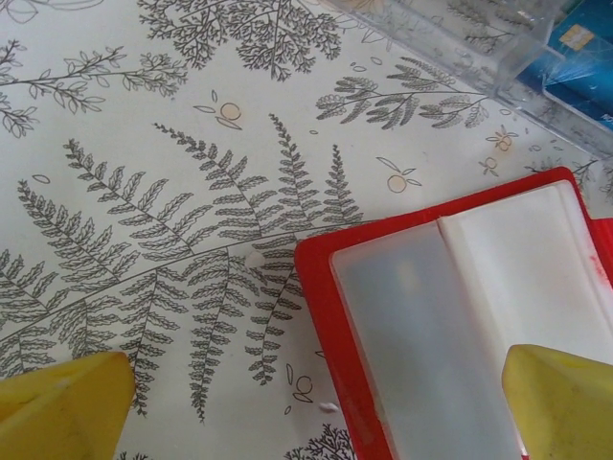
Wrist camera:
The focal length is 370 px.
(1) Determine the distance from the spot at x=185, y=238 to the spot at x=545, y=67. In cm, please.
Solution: Approximately 17.9 centimetres.
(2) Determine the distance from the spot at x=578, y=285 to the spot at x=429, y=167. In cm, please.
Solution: Approximately 8.7 centimetres.
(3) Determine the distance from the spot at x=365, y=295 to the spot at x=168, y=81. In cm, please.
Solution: Approximately 10.9 centimetres.
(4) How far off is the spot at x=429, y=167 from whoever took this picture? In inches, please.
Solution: 6.5 inches from the camera.
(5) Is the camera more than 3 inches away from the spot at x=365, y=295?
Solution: Yes.
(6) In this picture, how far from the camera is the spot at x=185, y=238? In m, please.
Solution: It's roughly 0.130 metres from the lens.
